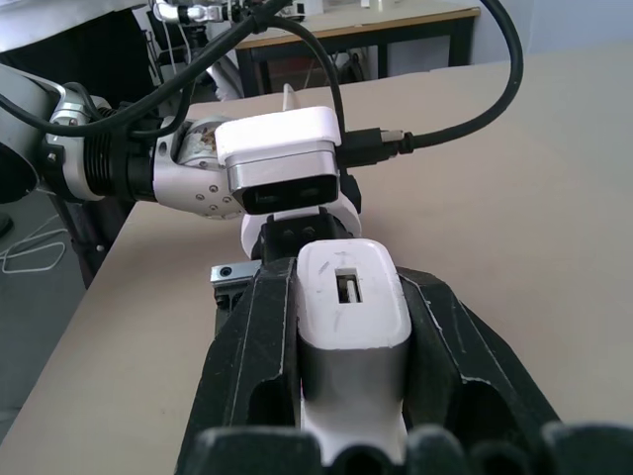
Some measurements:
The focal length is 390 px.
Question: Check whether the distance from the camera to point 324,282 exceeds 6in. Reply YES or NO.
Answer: NO

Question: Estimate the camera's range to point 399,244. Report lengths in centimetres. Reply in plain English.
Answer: Point 399,244 is at a depth of 27.9cm.

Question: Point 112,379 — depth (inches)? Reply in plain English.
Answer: In this image, the depth of point 112,379 is roughly 8.4in.

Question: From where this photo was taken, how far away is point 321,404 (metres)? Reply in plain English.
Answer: Point 321,404 has a depth from the camera of 0.079m.

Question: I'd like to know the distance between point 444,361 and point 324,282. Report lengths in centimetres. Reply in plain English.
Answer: In the real scene, point 444,361 and point 324,282 are separated by 3.0cm, point to point.

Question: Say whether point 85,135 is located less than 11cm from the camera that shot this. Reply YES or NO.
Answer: NO

